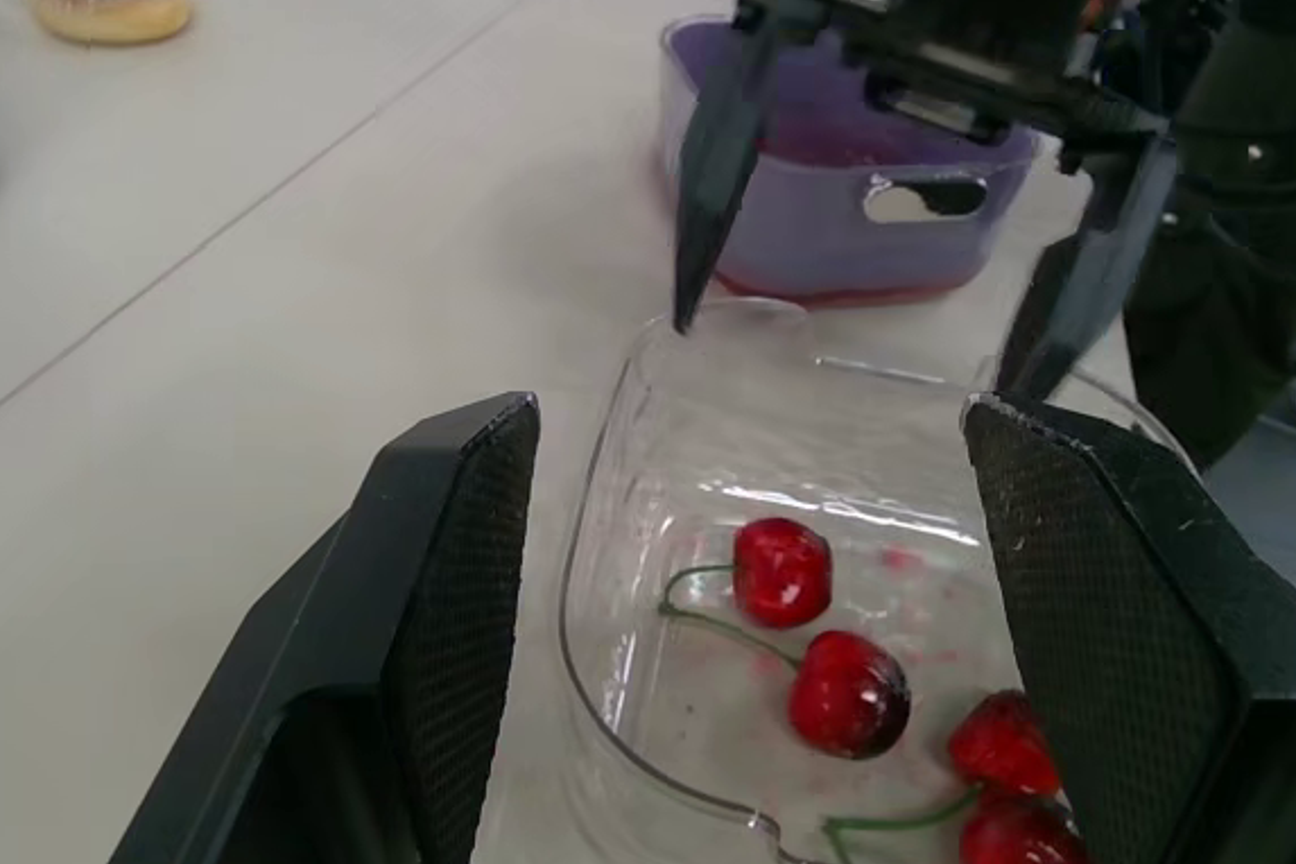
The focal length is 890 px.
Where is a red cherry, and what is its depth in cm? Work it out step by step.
Pixel: (847, 695)
Opposite edges: (831, 754), (872, 644)
Span in the image = √((872 - 831)² + (754 - 644)²) = 117 px
Actual span ≈ 3.0 cm
Distance = focal length · actual span / span in the image = 890 · 3.0 / 117 = 22.8 cm
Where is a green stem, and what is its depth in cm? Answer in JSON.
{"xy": [672, 609], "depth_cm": 26.5}
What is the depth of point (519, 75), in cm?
52.5
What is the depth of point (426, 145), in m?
0.451
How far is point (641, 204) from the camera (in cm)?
43.1
